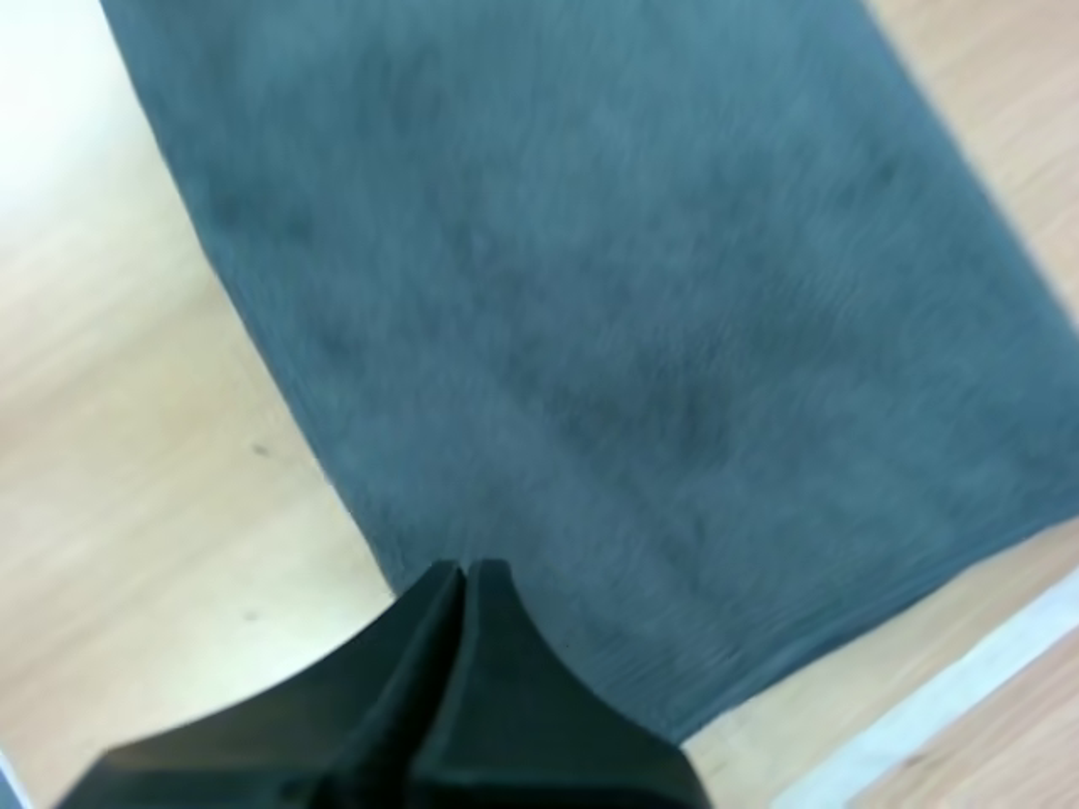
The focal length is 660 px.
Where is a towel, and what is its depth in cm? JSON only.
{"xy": [641, 302], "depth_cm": 17.6}
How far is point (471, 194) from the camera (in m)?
0.18
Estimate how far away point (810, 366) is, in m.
0.17
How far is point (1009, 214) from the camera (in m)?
0.19
